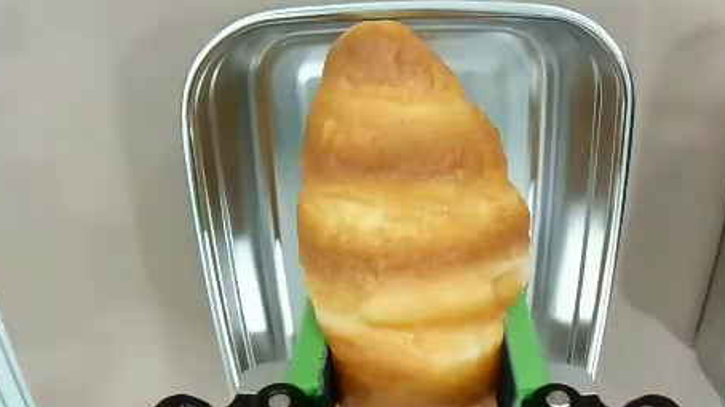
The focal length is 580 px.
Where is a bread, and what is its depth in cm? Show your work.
Pixel: (411, 216)
Endpoints: (302, 263), (524, 263)
Apparent span = 524 - 302 = 222 px
True span ≈ 4.8 cm
Depth = focal length * true span / apparent span = 580 * 4.8 / 222 = 12.5 cm
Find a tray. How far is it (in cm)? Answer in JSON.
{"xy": [546, 74], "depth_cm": 20.6}
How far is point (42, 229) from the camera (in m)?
0.216
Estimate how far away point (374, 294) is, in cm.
11.3
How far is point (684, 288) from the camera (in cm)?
25.1
